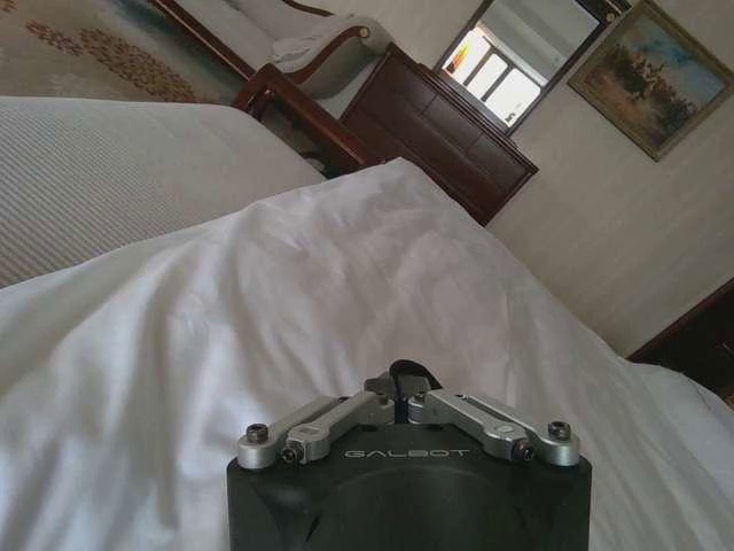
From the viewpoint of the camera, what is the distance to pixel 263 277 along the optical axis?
441 millimetres

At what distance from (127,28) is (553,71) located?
2.59 meters

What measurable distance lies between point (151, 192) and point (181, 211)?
55 mm

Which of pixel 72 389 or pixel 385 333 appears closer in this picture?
pixel 72 389

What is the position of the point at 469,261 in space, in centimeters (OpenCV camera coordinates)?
(21.6, -4.3, 96.8)

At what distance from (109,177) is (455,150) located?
2376mm

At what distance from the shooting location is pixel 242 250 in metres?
0.46

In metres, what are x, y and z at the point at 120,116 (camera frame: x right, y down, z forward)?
(-0.479, -0.319, 0.869)

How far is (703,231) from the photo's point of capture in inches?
119.88

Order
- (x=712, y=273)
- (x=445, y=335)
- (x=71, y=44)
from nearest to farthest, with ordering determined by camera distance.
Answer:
1. (x=445, y=335)
2. (x=71, y=44)
3. (x=712, y=273)

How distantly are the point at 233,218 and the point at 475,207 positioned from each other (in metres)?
2.50

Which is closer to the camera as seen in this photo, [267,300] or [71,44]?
[267,300]

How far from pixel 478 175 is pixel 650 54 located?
4.264 feet

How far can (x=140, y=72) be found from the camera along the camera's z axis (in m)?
2.22

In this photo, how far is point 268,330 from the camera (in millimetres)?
384

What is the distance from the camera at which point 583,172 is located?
3086mm

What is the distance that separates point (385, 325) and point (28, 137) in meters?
0.59

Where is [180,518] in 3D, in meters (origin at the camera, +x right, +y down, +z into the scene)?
(-0.101, 0.128, 0.242)

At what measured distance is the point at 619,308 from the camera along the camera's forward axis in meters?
3.33

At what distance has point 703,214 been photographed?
3.01 metres

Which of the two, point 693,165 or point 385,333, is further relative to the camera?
point 693,165

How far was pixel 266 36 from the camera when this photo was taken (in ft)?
9.60

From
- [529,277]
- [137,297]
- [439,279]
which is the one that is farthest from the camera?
[529,277]
